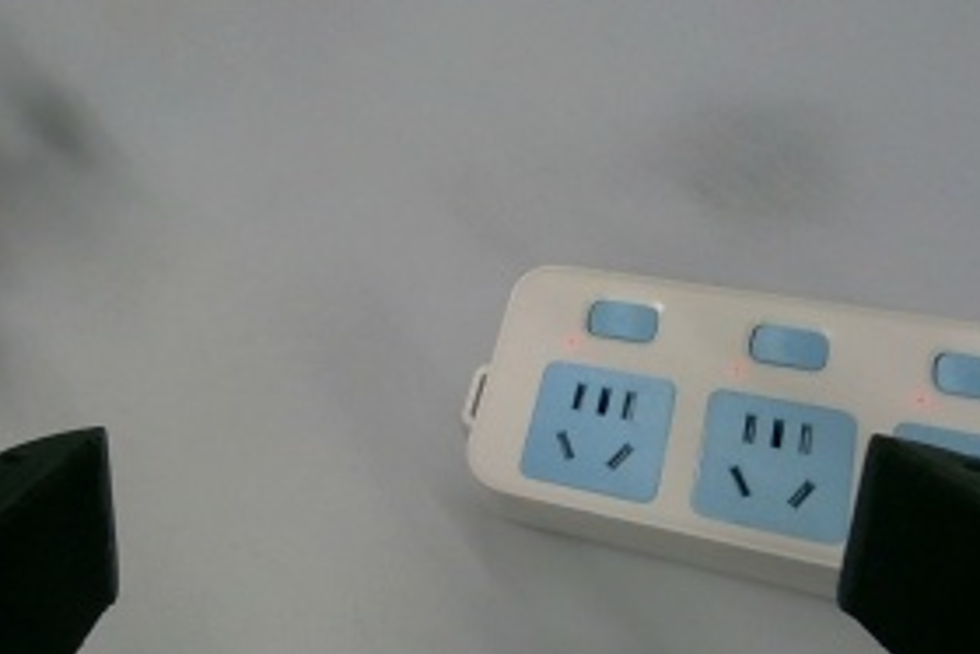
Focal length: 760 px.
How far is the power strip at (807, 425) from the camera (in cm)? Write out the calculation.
Physical size ≈ 7.2 cm
Opposite edges: (786, 581), (825, 304)
Size in pixels = √((825 - 786)² + (581 - 304)²) = 280 px
Depth = focal length · physical size / size in pixels = 760 · 7.2 / 280 = 19.5 cm
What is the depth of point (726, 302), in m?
0.203
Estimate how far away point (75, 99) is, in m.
0.348
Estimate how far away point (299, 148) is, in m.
0.303
